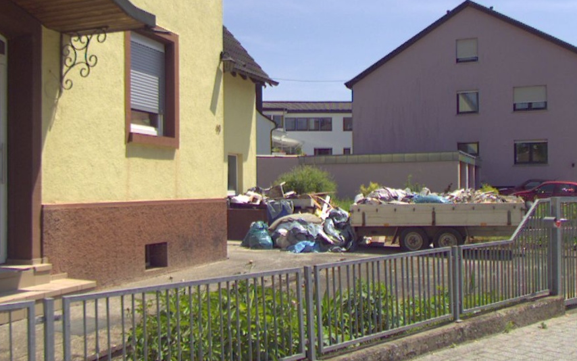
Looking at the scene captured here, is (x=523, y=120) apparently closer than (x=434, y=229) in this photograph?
No

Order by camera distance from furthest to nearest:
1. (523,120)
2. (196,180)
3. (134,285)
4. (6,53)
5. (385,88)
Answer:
(385,88) > (523,120) > (196,180) > (134,285) > (6,53)

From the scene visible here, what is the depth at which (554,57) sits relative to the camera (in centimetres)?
3721

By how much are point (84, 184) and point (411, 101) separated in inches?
1340

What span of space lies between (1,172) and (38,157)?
1.31ft

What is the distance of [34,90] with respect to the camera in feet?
22.1

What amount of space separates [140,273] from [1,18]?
350cm

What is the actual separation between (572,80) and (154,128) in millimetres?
32588

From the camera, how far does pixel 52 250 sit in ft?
22.6

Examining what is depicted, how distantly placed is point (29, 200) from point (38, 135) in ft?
2.13

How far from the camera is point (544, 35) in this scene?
37.4 meters

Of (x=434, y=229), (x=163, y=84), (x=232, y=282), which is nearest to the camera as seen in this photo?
(x=232, y=282)

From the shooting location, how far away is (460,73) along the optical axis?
128 feet

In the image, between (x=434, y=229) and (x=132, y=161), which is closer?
(x=132, y=161)

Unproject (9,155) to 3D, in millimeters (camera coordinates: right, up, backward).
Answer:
(-2903, 252, -6766)

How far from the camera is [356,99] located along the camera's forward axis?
41.1m

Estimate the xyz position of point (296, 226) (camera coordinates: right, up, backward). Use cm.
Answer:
(16, -97, -1476)

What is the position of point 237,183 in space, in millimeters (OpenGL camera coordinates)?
(-1433, -75, -18527)

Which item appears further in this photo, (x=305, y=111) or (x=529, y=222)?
(x=305, y=111)

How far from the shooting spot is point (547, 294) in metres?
7.49

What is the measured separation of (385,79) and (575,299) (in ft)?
110

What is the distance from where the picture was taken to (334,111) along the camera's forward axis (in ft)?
235

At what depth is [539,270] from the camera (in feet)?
24.1
